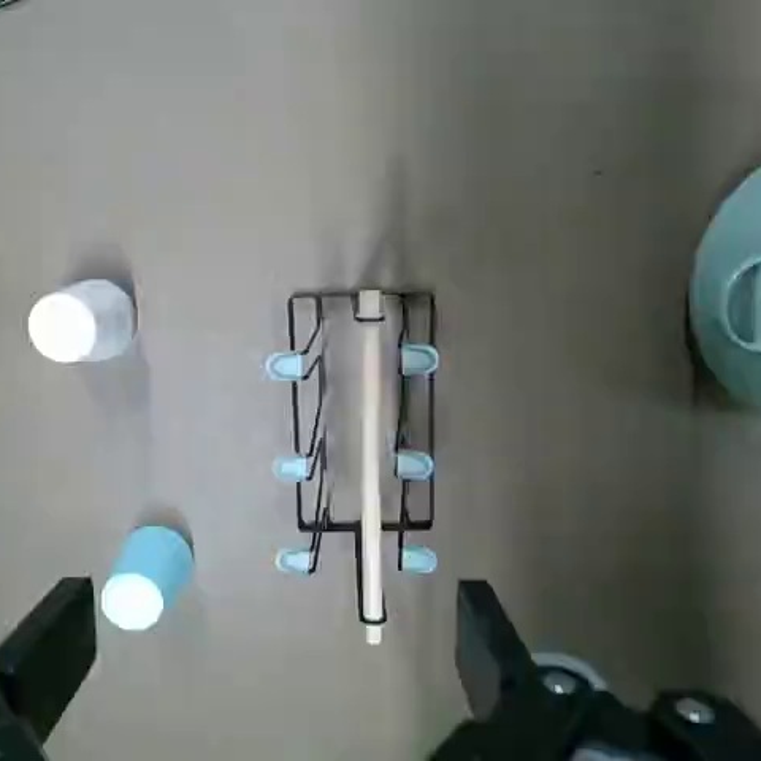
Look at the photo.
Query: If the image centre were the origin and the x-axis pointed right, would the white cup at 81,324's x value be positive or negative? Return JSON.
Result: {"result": "negative"}
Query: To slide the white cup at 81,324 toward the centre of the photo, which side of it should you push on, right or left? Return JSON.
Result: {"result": "left"}
